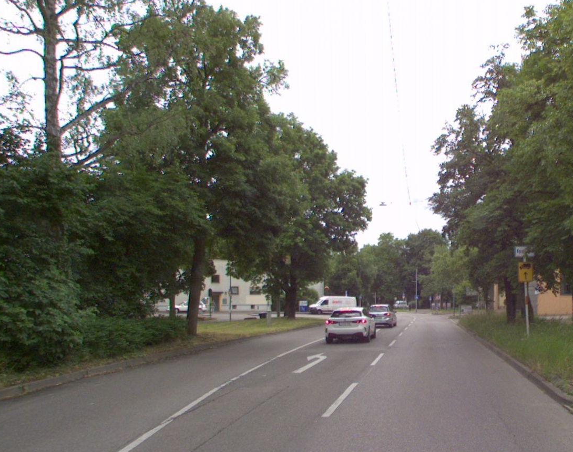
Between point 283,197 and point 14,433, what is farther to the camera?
point 283,197

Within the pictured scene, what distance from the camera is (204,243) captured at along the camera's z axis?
77.2ft

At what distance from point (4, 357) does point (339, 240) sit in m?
33.2

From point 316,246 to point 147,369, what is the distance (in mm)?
24569

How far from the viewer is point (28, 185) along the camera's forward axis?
12391mm

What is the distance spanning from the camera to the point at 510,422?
5746 millimetres

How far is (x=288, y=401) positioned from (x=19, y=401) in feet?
15.3

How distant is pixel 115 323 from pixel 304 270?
2899 centimetres

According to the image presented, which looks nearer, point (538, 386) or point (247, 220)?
point (538, 386)

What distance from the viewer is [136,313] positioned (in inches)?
709

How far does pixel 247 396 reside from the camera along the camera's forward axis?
358 inches

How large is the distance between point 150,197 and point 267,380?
27.6ft

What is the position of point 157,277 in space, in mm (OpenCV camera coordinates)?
(-4017, 1816, 19006)

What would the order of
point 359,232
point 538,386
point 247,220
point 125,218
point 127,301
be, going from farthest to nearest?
point 359,232 > point 247,220 > point 127,301 > point 125,218 > point 538,386

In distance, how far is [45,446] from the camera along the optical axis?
256 inches

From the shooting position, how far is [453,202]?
22965 millimetres

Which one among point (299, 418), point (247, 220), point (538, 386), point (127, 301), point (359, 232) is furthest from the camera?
point (359, 232)

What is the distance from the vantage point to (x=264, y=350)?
18531 mm

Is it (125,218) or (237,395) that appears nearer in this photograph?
(237,395)

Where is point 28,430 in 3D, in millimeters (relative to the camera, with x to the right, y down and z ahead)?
(-3239, 2707, 7564)

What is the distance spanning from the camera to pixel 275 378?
36.4 ft

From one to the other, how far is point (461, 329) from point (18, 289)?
2210cm

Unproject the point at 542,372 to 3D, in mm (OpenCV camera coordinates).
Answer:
(4812, 2676, 8534)
